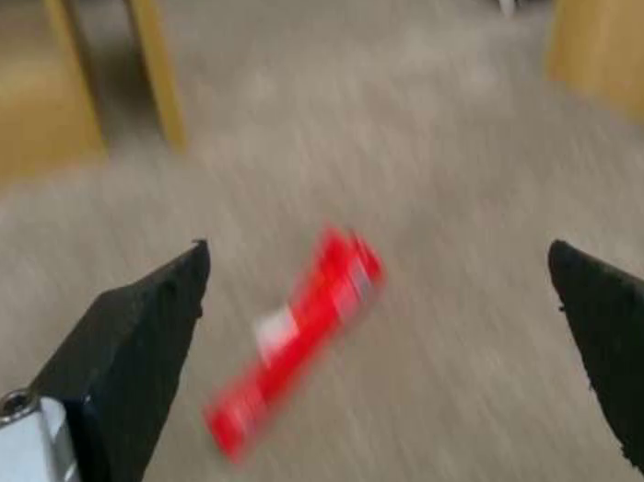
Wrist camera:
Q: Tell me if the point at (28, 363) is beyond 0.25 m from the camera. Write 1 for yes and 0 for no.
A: 1
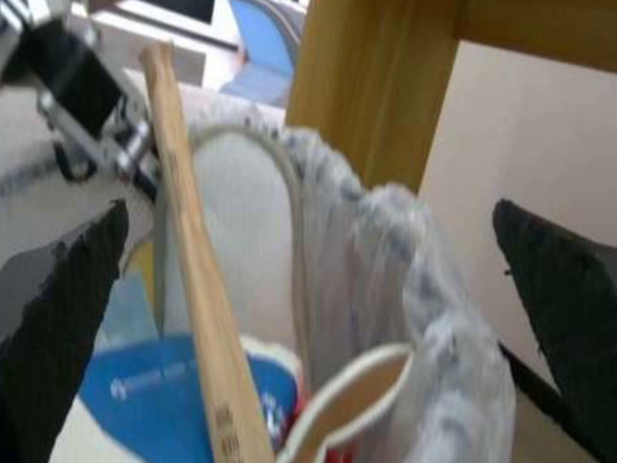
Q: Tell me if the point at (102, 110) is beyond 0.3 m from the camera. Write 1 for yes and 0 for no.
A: 0
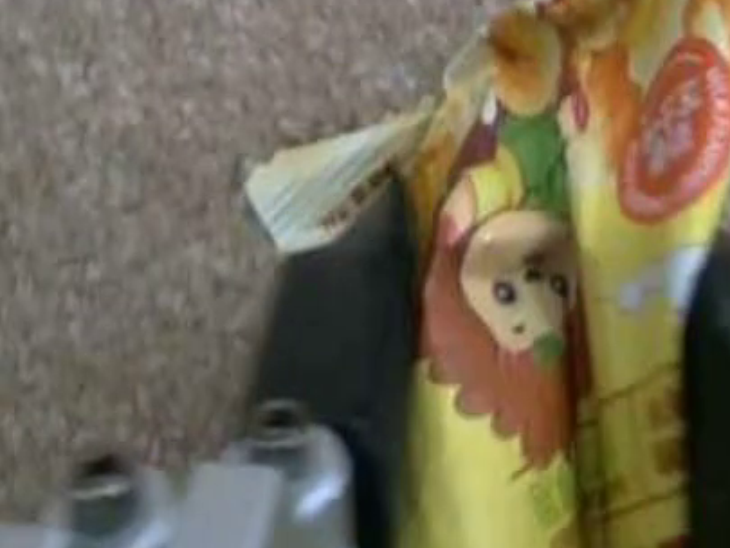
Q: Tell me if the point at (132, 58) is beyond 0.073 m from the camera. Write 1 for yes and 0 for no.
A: 1
